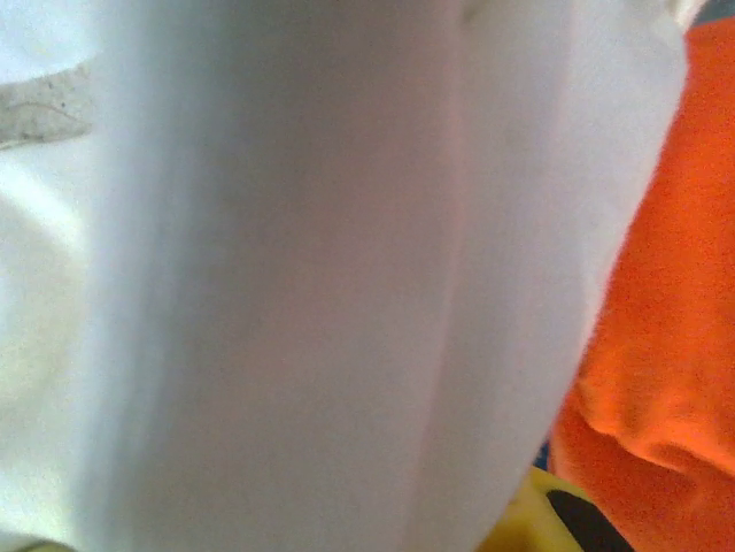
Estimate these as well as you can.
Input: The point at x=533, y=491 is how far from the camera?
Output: approximately 6.3cm
